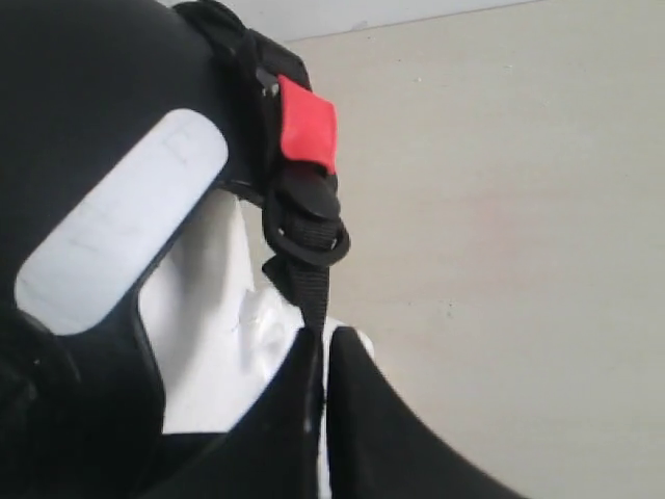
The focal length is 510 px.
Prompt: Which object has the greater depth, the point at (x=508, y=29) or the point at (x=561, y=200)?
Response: The point at (x=508, y=29)

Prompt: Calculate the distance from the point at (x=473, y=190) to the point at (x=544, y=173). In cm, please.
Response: About 6.6 cm

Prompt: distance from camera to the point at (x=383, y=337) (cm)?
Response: About 44.3 cm

